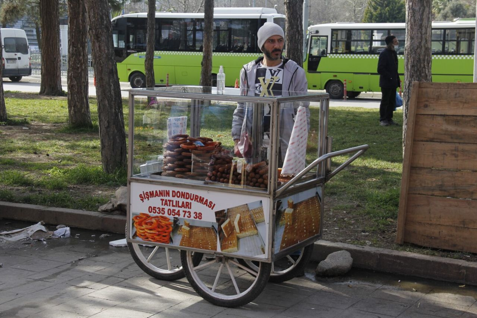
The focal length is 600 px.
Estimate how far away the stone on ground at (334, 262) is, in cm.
492.2
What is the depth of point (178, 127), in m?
4.52
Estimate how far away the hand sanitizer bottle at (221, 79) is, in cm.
469.5
